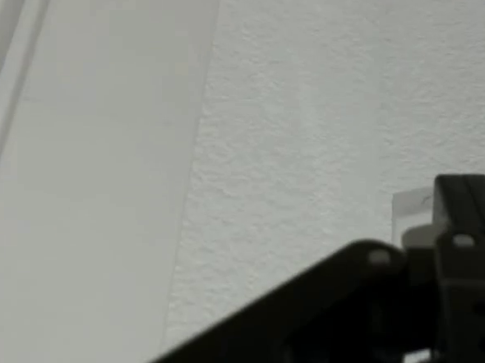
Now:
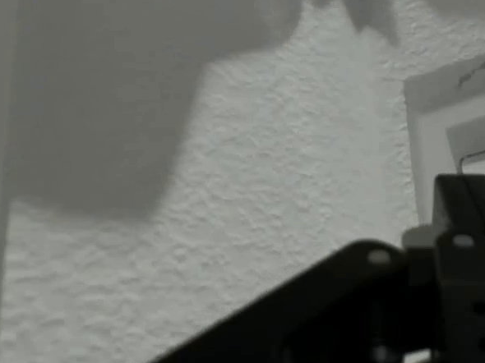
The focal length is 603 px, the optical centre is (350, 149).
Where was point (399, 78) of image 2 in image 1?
[390, 192]
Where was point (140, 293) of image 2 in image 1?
[227, 297]
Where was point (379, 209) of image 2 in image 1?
hidden
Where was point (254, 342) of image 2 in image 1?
on the gripper
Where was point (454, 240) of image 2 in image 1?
on the gripper
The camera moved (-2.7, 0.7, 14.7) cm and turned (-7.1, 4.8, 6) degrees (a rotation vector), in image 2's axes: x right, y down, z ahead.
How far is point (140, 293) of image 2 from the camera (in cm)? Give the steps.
Match in image 1: (227, 297)
Lens distortion: small
Without the rotation = (227, 297) rotated by (7.1, -4.8, -6) degrees = (189, 236)
Disparity in y = 236 - 293 = -57 px
Pixels from centre = 236 - 149 = 87 px
Depth = (focal length · move down - pixels from centre · move ahead) / disparity = (603 · 0.7 - 87 · 14.7) / (-57) = (422.1 - 1278.9) / (-57) = -856.8 / (-57) = 15.0 cm
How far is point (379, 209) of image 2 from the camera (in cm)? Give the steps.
Match in image 1: hidden, so can't triangulate
Depth ≈ 23.0 cm
